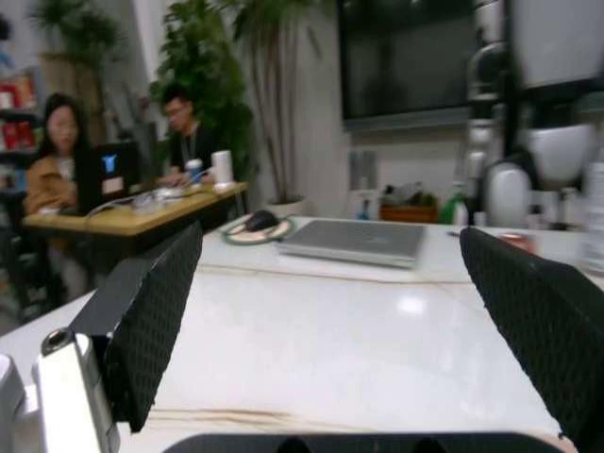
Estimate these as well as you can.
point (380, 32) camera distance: 2.13 metres
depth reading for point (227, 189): 1.77 metres
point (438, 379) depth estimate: 0.35 metres
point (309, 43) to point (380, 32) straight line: 0.63 metres
